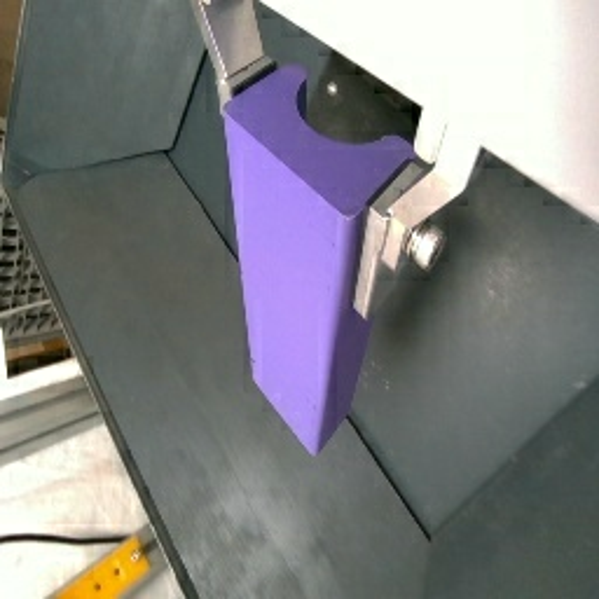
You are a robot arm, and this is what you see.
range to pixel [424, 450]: 0.365 m
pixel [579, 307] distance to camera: 0.287 m
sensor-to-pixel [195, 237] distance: 0.487 m
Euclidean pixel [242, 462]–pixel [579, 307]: 0.324 m
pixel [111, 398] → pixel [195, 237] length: 0.181 m
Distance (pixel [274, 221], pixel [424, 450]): 0.303 m
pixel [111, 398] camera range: 0.415 m
